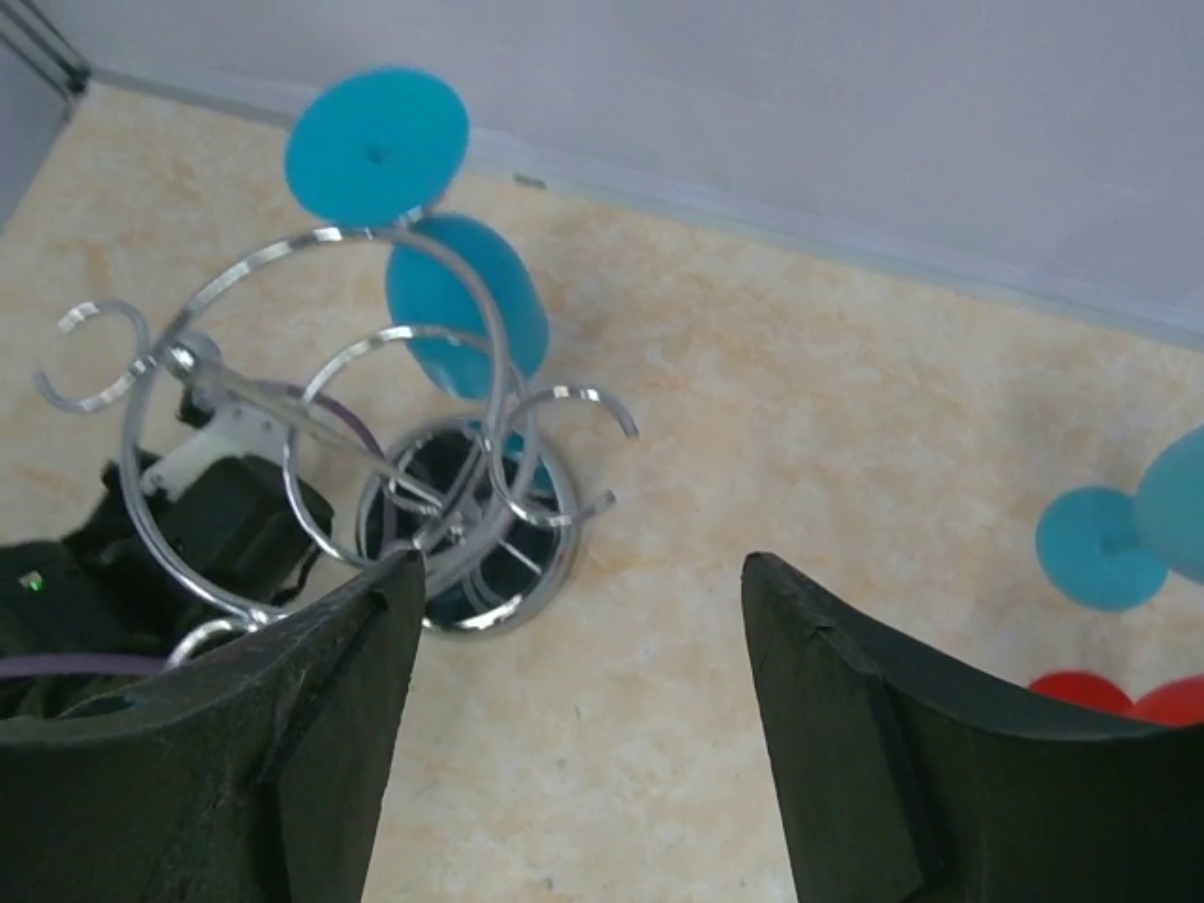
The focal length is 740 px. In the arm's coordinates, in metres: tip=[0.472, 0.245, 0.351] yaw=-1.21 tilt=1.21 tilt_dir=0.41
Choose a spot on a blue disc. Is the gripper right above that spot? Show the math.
Blue disc: pixel (379, 149)
Spot straight below the gripper: (651, 661)
Error right in the picture ≈ -0.092 m
Error up in the picture ≈ 0.178 m
Picture right, in the arm's axes = (cos(yaw), sin(yaw)) = (cos(-1.21), sin(-1.21)) = (0.353, -0.936)
Picture up, in the arm's axes = (-sin(yaw), cos(yaw)) = (0.936, 0.353)
Move = error right × picture right + error up × picture up = -0.092 × (0.353, -0.936) + 0.178 × (0.936, 0.353) = (0.134, 0.149) m
Goal = tip + move = (0.472, 0.245) + (0.134, 0.149) = (0.606, 0.394) m
Distance to move = √(0.134² + 0.149²) = 0.200 m
Lined up (within 0.02 m)? 0.200 ≥ 0.02, so no
